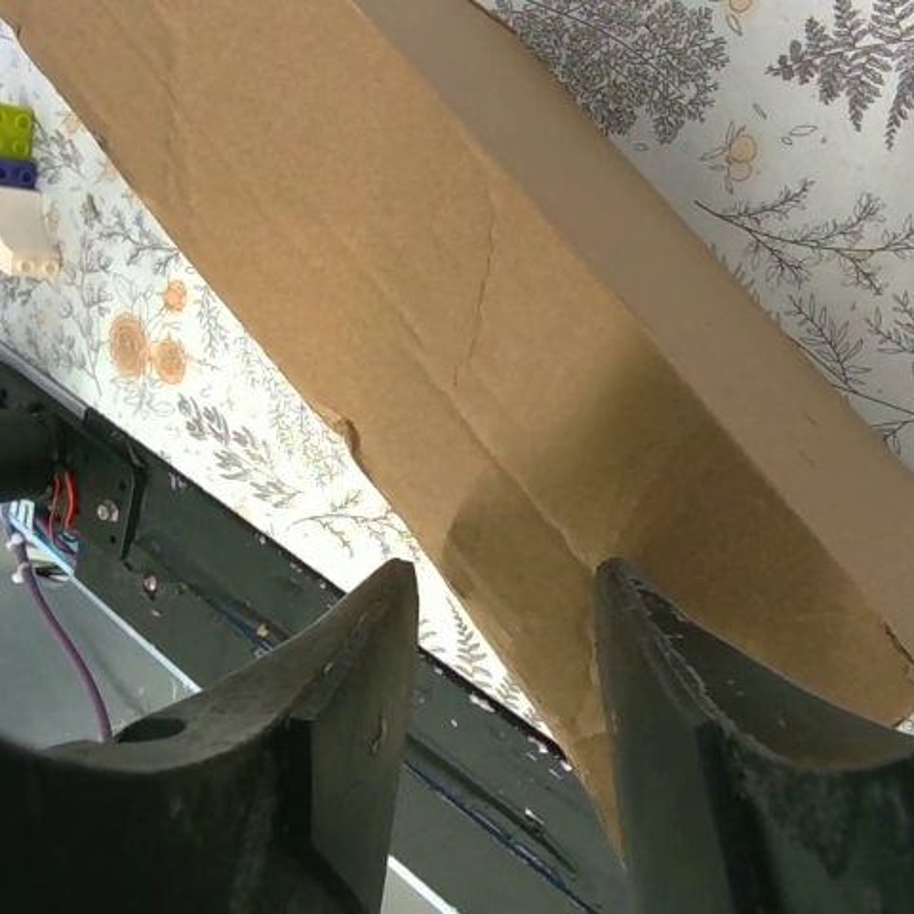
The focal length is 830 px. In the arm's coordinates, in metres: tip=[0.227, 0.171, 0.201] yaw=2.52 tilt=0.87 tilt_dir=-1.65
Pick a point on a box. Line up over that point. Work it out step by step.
Box: at (583, 414)
Going straight down, the gripper lands at: (531, 555)
Error right in the picture ≈ 0.009 m
Error up in the picture ≈ 0.027 m
Picture right, in the arm's axes = (cos(yaw), sin(yaw)) = (cos(2.52), sin(2.52)) = (-0.813, 0.582)
Picture up, in the arm's axes = (-sin(yaw), cos(yaw)) = (-0.582, -0.813)
Move = error right × picture right + error up × picture up = 0.009 × (-0.813, 0.582) + 0.027 × (-0.582, -0.813) = (-0.023, -0.017) m
Goal = tip + move = (0.227, 0.171) + (-0.023, -0.017) = (0.204, 0.154) m
Length of the move = √((-0.023)² + (-0.017)²) = 0.029 m
Lined up to begin with (within 0.02 m)? 0.029 ≥ 0.02, so no
